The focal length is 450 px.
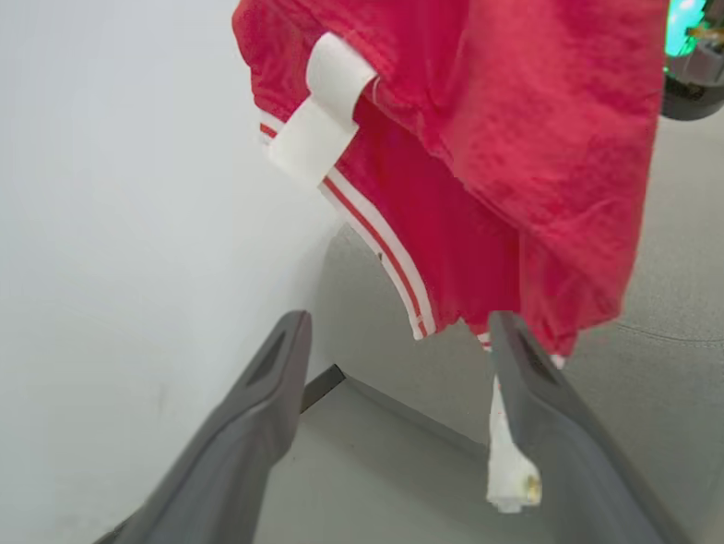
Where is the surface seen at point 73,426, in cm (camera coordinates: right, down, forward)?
(-33.6, 18.0, 56.1)

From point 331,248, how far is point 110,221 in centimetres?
27.5

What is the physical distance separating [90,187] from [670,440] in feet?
2.044

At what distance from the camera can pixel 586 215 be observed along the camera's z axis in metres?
0.124

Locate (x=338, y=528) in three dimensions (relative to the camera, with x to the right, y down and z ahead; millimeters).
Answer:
(-31, 350, 629)

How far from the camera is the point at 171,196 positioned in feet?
1.840

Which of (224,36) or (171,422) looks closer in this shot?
(224,36)

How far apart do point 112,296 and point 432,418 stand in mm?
439

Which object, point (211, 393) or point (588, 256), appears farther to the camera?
point (211, 393)

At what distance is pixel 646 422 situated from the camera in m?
0.390

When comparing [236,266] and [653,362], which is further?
[236,266]

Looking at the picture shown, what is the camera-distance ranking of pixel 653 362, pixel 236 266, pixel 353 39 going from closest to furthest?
pixel 353 39, pixel 653 362, pixel 236 266

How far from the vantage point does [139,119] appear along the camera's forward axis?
513 millimetres

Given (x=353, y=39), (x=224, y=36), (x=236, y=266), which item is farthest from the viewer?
(x=236, y=266)

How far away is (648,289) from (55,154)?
1.940 feet

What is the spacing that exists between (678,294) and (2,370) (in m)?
0.674

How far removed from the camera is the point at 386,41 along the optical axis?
147 millimetres

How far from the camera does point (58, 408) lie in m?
0.544

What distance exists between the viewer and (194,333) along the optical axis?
63.6 centimetres

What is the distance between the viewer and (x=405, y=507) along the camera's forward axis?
63.7cm

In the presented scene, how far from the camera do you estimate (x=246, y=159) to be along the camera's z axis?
0.612 m

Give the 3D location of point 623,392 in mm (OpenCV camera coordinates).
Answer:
(238, 112, 396)

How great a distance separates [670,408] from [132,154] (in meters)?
0.596
